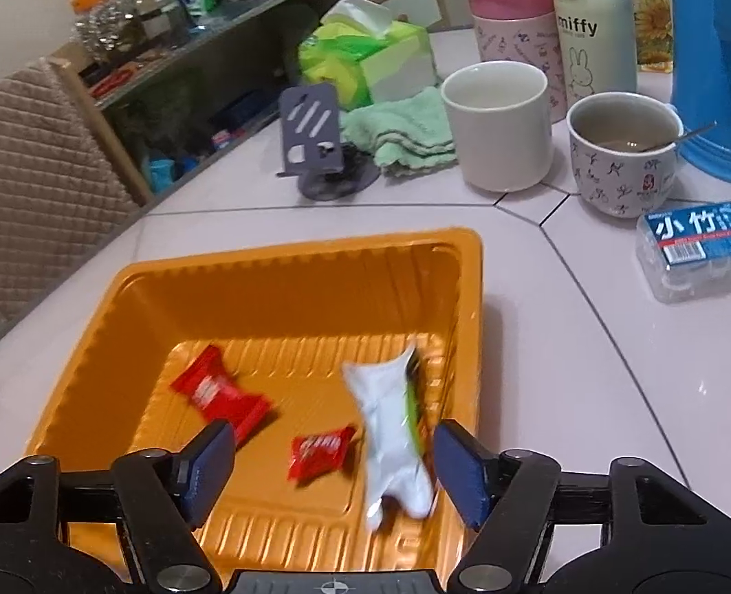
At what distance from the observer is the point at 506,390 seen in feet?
0.958

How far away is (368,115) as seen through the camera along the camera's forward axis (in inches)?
18.37

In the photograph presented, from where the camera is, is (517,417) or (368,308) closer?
(517,417)

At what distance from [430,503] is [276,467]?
0.107m

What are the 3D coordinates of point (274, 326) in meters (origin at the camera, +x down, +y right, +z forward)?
(0.021, -0.064, 0.360)

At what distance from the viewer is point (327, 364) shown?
1.107ft

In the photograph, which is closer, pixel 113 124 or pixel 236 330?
pixel 236 330

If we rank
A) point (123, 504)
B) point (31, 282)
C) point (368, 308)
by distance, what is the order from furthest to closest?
point (31, 282)
point (368, 308)
point (123, 504)

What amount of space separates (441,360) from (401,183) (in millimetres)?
194

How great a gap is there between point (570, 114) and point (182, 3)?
0.921m

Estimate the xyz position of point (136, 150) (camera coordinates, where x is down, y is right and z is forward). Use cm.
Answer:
(-35.3, -54.0, 110.3)

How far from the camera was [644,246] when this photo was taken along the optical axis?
30.8 cm

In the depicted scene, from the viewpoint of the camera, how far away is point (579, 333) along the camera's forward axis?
302 millimetres

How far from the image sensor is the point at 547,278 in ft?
1.104

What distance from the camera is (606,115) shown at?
0.347 metres

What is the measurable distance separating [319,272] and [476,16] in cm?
28.1

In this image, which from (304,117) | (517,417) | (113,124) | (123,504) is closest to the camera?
(123,504)

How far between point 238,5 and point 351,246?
0.917 m

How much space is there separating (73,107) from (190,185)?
1.921ft

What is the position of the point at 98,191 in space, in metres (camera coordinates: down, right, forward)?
(-0.236, -0.584, 1.008)

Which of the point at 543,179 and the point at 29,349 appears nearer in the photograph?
the point at 543,179

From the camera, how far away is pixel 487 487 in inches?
3.71

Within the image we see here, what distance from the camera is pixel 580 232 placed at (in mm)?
353
